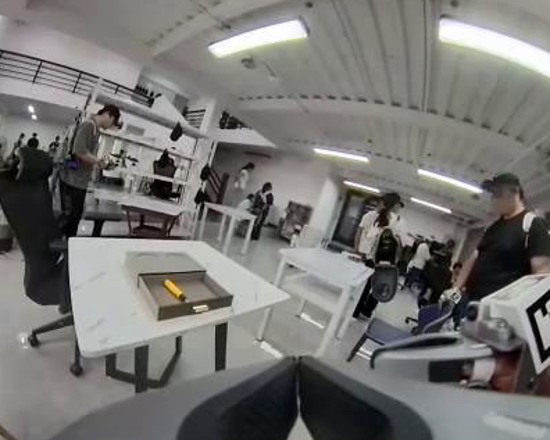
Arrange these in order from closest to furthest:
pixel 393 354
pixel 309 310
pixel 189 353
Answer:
1. pixel 393 354
2. pixel 189 353
3. pixel 309 310

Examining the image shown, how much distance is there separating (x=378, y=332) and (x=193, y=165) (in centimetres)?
371.6

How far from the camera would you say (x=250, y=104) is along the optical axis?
3926 mm

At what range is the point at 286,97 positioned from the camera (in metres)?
3.483

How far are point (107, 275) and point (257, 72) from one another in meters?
3.429

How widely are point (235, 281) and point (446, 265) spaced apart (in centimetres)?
268.2

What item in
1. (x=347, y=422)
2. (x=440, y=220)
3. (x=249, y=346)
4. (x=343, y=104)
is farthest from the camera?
(x=440, y=220)

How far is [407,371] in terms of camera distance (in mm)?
123

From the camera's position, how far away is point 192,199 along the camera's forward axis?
3.636 m

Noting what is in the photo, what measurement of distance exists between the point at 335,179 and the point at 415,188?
85.21 inches

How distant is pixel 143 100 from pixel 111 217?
29.480 feet

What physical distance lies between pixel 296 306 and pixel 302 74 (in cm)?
307.6

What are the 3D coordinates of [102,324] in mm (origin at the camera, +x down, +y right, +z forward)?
(210, -386, 351)

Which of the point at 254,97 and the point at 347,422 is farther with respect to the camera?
the point at 254,97

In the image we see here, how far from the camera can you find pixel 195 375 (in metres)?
0.987

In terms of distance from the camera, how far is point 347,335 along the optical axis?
193.4 centimetres

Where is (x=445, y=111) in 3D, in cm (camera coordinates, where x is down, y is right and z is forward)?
(-147.8, 210.1, 209.3)

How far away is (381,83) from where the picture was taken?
7.333ft

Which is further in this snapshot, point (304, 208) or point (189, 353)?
point (304, 208)

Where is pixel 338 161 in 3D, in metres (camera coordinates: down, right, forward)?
(-1.506, 1.569, 5.144)

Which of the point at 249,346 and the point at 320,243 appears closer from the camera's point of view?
the point at 249,346

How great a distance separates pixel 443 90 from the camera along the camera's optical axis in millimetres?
1782

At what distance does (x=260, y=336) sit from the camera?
1479 millimetres
